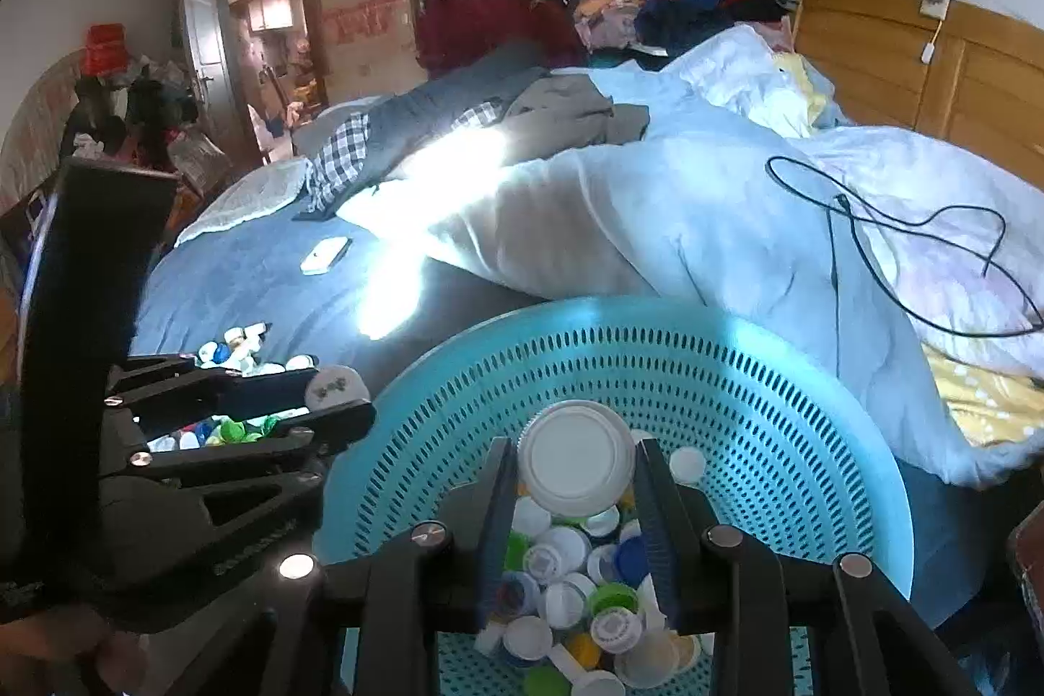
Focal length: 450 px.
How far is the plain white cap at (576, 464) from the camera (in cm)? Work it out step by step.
Actual span ≈ 3.3 cm
Edge pixels: (576, 400), (576, 518)
Span in pixels = 518 - 400 = 118 px
Depth = focal length × actual span / span in pixels = 450 × 3.3 / 118 = 12.6 cm
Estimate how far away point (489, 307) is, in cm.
55.7
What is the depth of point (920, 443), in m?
0.289
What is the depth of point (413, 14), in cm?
131.6
